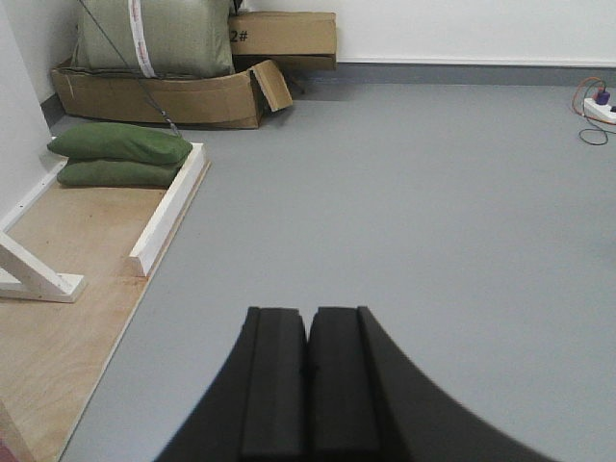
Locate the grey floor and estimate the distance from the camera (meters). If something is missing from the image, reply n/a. (x=433, y=222), 1.61 m
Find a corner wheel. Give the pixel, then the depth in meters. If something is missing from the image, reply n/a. n/a
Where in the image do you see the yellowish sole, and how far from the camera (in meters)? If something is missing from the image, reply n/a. n/a
